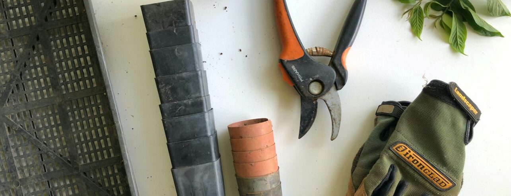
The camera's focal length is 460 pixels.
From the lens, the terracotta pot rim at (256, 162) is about 51 cm away.
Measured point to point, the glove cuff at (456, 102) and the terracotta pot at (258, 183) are 24 cm apart.
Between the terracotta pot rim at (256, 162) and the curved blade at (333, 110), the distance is 11 cm.
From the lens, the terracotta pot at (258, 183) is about 51 cm away.
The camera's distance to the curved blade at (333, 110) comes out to 53 cm.
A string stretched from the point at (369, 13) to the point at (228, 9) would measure 17 cm.
